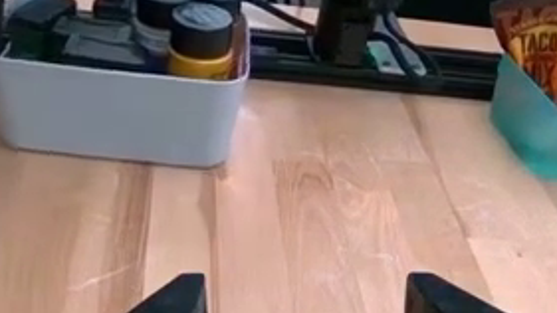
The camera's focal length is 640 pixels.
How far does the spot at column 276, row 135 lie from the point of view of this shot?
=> 55.2cm
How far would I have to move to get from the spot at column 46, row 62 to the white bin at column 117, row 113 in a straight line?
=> 6.2cm
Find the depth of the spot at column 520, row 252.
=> 48.1cm
